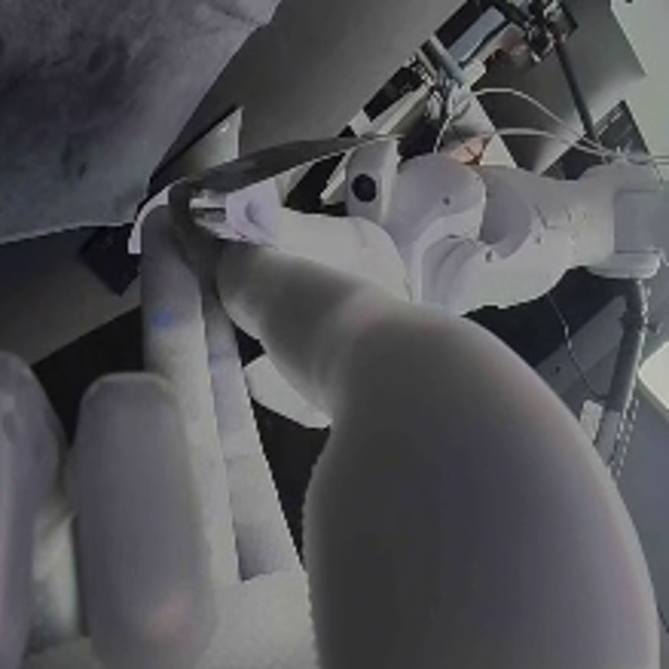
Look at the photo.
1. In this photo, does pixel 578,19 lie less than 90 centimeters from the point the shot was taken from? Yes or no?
no
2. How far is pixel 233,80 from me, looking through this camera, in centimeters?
29.9 centimeters
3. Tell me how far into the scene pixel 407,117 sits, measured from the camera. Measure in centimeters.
158.9 centimeters
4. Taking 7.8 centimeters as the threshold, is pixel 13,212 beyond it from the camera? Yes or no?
yes
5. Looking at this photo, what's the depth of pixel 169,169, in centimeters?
32.0 centimeters
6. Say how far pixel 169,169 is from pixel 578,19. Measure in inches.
61.3 inches
